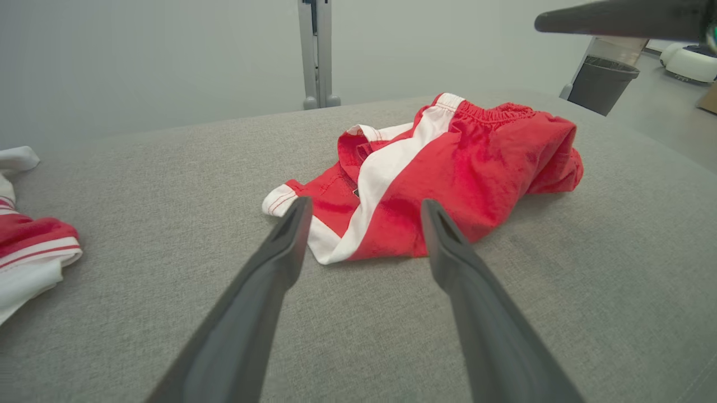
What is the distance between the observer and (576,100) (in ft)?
3.638

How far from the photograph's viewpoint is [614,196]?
299 millimetres

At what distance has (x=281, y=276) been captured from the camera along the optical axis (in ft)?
0.252

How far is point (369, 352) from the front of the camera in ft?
0.553

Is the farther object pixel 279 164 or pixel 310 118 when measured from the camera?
pixel 310 118

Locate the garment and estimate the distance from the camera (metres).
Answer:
[448,168], 0.226 metres

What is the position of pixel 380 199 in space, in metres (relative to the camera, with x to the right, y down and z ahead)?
(0.018, 0.005, 0.213)

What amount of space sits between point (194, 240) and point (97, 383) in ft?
0.333

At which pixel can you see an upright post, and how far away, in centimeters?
[316,55], 71.5 centimeters

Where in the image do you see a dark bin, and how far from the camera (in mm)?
(601, 75), 1017 mm

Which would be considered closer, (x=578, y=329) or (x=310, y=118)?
(x=578, y=329)

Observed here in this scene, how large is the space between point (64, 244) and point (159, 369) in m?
0.122

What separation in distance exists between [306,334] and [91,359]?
0.127 metres

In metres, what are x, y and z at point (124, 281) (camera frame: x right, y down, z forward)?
(-0.164, 0.062, 0.187)

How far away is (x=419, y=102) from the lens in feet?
1.539

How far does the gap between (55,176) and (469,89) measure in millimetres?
1029

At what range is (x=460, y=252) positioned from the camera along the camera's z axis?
0.079 m

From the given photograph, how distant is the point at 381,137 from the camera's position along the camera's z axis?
258 mm

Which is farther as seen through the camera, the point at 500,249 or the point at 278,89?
the point at 278,89

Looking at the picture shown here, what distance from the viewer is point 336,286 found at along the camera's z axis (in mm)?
196
